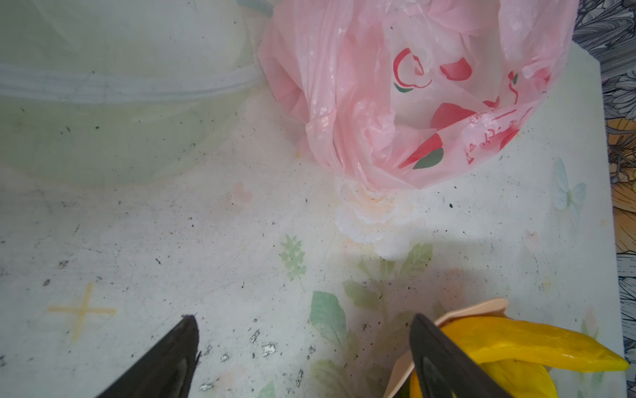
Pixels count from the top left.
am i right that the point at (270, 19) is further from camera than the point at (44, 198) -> yes
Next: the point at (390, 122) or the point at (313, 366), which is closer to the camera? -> the point at (390, 122)
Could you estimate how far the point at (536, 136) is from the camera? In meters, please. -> 0.389 m
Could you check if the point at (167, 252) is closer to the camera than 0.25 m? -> yes
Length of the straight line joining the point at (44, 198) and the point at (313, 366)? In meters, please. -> 0.221 m
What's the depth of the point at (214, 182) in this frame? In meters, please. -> 0.179 m
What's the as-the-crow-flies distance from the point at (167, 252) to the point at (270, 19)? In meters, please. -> 0.203 m
